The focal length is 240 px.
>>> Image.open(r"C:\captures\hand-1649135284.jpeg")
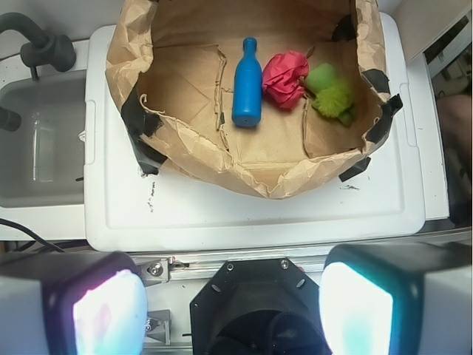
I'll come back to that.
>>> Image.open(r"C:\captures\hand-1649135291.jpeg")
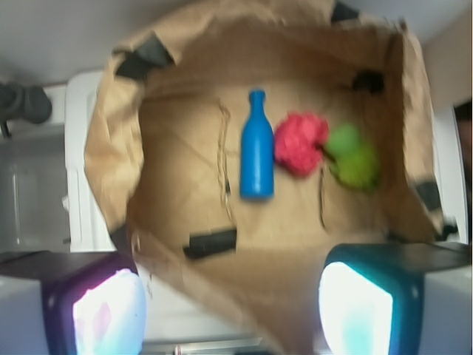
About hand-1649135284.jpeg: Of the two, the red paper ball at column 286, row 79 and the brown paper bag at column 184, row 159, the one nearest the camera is the brown paper bag.
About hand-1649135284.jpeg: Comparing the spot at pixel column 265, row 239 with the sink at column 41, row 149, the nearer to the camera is the spot at pixel column 265, row 239.
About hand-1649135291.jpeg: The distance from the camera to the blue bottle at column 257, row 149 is 0.23m.
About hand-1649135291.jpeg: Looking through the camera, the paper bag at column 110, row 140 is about 0.16m away.
